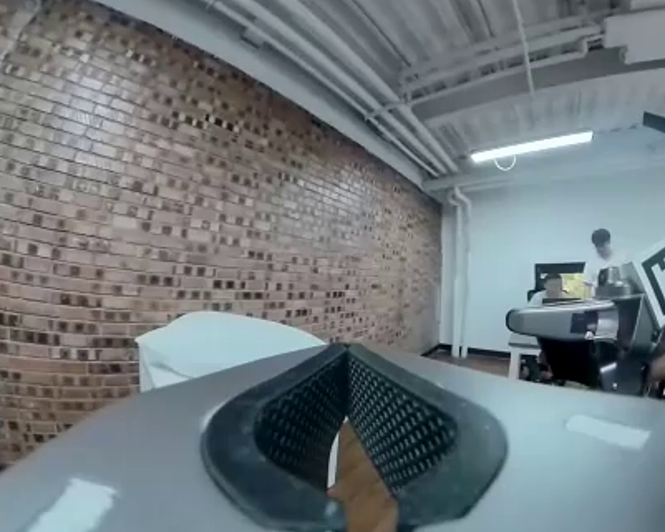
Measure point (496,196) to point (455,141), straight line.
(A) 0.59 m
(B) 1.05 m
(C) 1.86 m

B

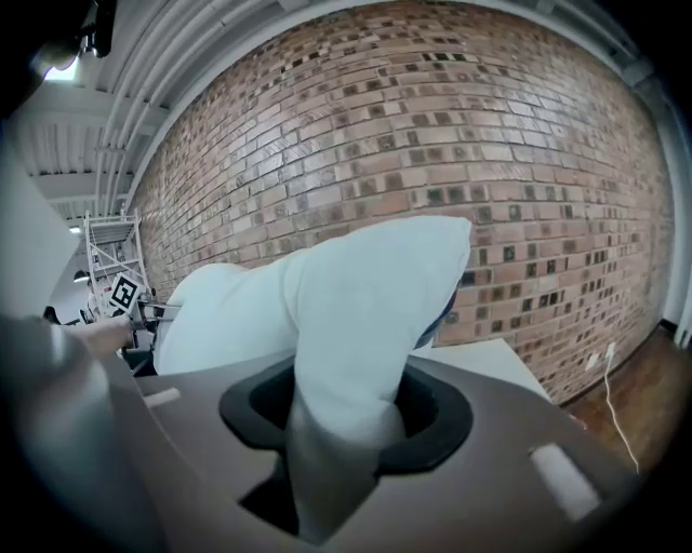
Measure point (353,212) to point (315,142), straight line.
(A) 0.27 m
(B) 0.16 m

A

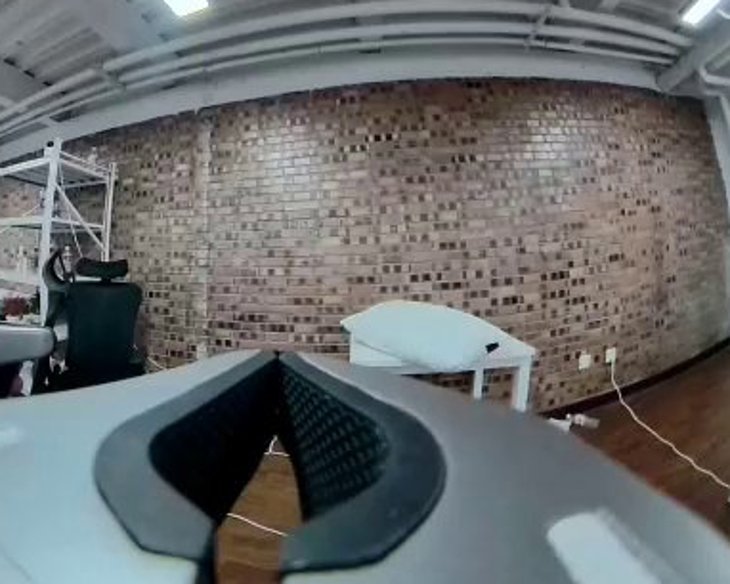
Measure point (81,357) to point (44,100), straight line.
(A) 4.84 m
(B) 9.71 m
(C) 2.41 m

C

